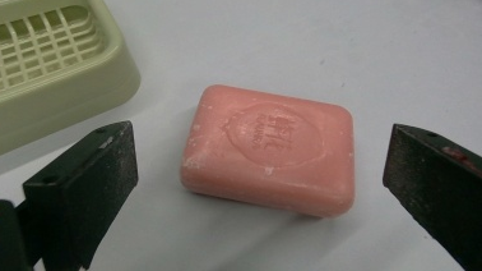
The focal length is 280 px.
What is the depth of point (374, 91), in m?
0.178
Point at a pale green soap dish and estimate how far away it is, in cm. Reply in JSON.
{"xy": [14, 36], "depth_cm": 16.8}
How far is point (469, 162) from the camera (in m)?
0.066
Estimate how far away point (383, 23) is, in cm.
21.6
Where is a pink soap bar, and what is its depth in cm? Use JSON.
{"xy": [268, 154], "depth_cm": 12.0}
